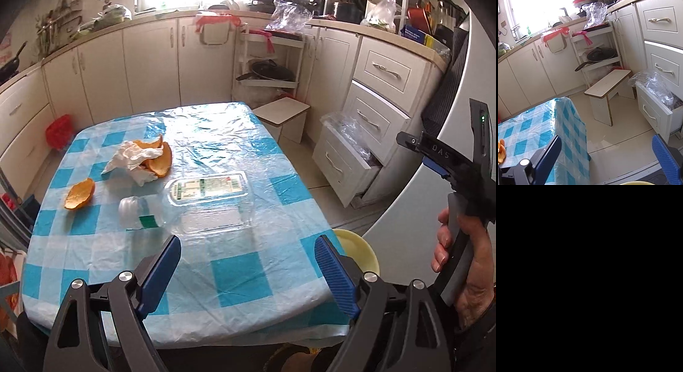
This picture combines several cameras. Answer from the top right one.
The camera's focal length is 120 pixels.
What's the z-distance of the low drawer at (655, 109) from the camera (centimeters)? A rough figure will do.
52 cm
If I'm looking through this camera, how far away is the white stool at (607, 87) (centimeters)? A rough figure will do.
81 cm
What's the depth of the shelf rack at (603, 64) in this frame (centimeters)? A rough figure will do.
107 cm
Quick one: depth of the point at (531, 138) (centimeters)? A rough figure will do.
35 cm
